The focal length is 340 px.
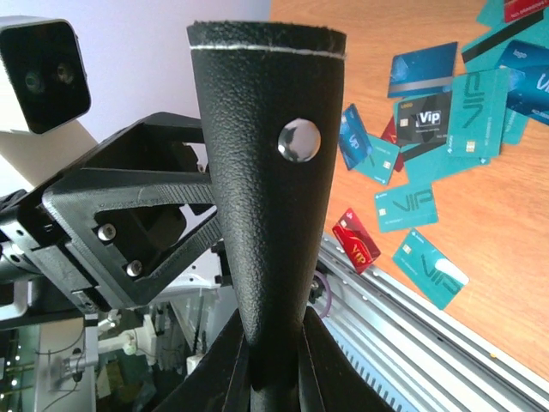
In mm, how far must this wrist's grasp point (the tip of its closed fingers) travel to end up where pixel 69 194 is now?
92

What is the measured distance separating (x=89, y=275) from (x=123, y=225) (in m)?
0.03

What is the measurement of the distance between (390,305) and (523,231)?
0.19 metres

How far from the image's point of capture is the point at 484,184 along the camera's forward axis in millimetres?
339

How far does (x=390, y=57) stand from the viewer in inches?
17.06

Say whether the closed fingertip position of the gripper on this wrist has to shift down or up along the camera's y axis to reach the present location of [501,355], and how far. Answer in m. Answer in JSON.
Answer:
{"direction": "down", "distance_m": 0.116}

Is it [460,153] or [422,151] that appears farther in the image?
[422,151]

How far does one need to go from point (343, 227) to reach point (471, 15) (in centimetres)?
30.0

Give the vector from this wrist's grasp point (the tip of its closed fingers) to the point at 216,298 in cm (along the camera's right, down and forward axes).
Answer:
(-14.8, 21.8, 80.3)

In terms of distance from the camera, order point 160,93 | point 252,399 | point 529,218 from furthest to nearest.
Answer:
point 160,93, point 529,218, point 252,399

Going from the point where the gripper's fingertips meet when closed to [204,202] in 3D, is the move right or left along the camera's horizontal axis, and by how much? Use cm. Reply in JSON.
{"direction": "left", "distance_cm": 2.7}

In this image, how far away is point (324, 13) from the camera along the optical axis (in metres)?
0.54

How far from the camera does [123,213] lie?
150 mm

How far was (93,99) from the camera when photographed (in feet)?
2.09

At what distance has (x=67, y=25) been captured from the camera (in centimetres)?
15.3

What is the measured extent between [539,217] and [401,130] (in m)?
0.18

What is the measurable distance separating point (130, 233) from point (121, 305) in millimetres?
36

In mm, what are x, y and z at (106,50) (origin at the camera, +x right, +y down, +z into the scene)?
(-306, -284, 619)

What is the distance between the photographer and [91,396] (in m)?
0.87

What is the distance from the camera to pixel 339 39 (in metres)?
0.05

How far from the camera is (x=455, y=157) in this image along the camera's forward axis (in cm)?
36.1

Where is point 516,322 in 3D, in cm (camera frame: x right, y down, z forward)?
(23.2, 11.2, 31.6)

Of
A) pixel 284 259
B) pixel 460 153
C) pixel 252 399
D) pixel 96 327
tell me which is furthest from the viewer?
pixel 96 327

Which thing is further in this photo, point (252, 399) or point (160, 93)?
point (160, 93)

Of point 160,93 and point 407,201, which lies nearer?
point 407,201

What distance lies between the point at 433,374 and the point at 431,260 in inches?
5.17

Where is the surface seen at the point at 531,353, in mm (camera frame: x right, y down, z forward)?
(238, 137, 306)
